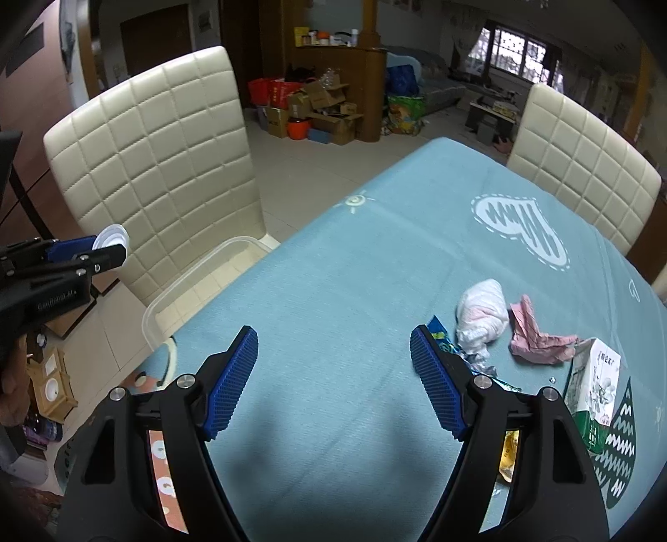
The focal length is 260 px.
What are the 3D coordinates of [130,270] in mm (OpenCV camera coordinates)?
(-422, 6, 415)

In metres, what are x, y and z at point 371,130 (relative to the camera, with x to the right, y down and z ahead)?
(0.336, -1.190, 1.996)

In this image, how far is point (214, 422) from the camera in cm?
6.1

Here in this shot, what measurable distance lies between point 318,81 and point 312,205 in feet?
3.756

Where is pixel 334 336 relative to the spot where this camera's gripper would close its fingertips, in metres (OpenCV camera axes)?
(0.000, 0.016, 0.061)

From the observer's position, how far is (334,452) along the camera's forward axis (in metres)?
0.136

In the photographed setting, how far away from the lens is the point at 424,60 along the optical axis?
10.201ft

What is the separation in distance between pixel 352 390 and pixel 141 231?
48.7cm

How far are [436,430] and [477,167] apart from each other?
405 millimetres

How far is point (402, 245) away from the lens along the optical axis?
248 millimetres

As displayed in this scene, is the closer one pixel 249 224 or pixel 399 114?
pixel 249 224

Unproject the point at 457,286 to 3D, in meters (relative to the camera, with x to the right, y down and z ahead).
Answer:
(0.115, 0.017, 0.218)

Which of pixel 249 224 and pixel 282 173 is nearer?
pixel 249 224

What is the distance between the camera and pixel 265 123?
2.187 metres

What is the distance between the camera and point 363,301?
0.209 m

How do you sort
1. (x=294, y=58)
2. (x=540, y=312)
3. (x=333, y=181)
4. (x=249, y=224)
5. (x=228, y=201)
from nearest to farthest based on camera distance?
(x=540, y=312), (x=228, y=201), (x=249, y=224), (x=333, y=181), (x=294, y=58)

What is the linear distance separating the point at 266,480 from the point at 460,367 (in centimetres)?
14.2

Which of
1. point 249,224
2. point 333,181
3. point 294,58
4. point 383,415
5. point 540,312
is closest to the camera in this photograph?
point 383,415

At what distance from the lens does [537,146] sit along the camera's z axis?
0.370 m

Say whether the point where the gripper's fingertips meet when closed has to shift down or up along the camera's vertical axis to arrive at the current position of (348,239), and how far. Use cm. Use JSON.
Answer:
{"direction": "up", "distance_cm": 6.4}

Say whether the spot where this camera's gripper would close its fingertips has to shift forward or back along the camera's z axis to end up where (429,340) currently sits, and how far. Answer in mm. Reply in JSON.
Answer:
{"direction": "back", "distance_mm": 29}

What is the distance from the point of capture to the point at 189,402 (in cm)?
6.4

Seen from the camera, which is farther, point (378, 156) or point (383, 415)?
point (378, 156)

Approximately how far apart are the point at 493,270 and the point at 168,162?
0.538 meters

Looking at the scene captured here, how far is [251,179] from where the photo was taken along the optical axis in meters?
0.540

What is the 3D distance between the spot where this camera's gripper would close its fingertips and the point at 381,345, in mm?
70

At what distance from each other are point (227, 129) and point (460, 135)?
2.823 metres
